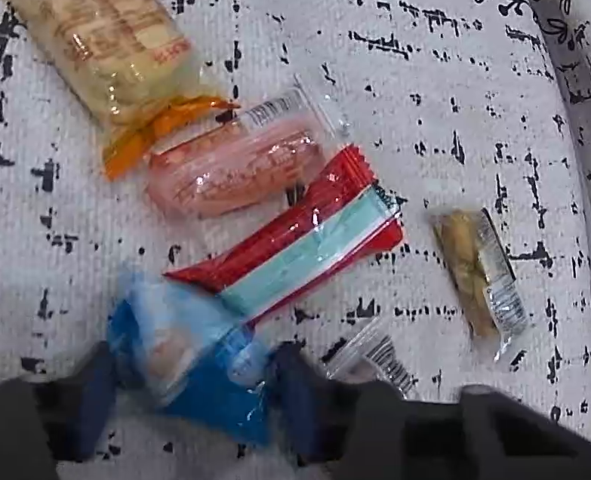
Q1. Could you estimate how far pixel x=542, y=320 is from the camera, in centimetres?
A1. 21.0 cm

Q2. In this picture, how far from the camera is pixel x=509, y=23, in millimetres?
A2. 240 mm

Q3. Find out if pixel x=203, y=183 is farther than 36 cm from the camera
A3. no

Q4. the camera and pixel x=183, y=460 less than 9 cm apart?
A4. no

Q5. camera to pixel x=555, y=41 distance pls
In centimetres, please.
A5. 25.2 cm

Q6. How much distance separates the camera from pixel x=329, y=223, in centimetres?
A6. 15.5 cm

